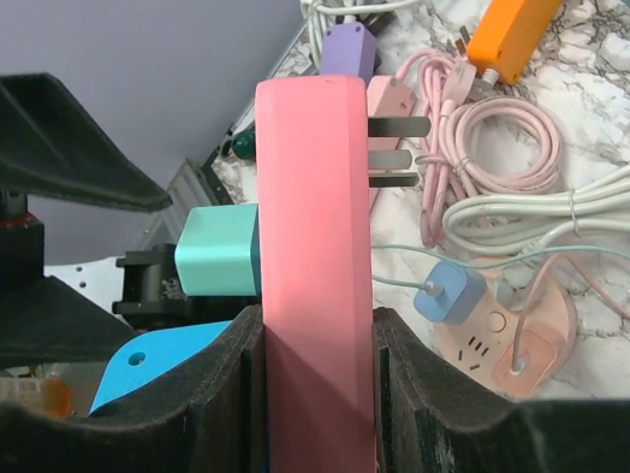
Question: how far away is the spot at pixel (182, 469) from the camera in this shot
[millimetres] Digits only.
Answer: 61

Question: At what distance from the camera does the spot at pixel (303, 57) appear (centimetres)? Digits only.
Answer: 63.5

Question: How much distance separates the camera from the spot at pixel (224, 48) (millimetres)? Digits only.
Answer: 679

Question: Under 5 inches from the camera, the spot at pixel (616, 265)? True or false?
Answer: False

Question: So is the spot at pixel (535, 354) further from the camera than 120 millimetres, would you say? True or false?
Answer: True

